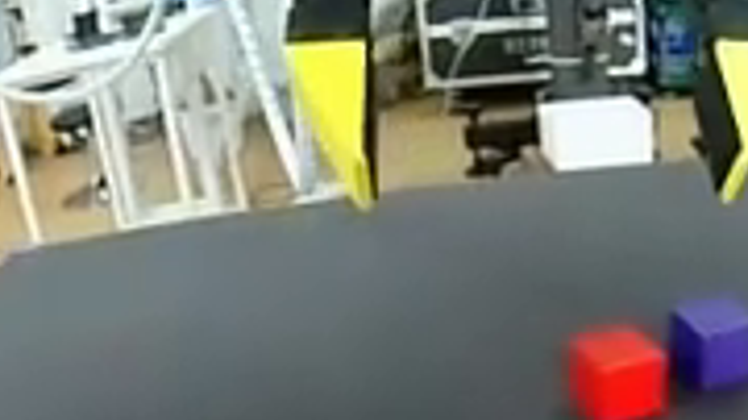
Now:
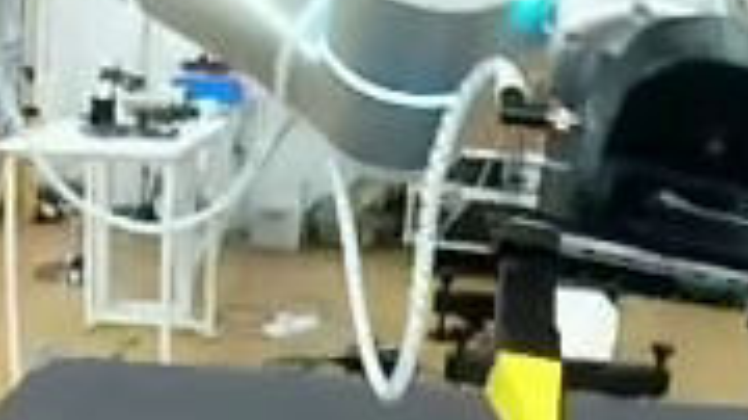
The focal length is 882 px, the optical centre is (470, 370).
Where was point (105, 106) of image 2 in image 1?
[88, 20]
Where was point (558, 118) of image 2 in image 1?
out of view
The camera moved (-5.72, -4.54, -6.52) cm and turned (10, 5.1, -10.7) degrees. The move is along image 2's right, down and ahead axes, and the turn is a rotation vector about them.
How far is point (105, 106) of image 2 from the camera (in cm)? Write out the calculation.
Same point in image 1: (88, 20)
Lens distortion: too large to triangulate
Depth by eye ≈ 232.5 cm
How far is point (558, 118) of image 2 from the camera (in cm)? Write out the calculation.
Same point in image 1: out of view, so can't triangulate
Depth by eye ≈ 35.9 cm
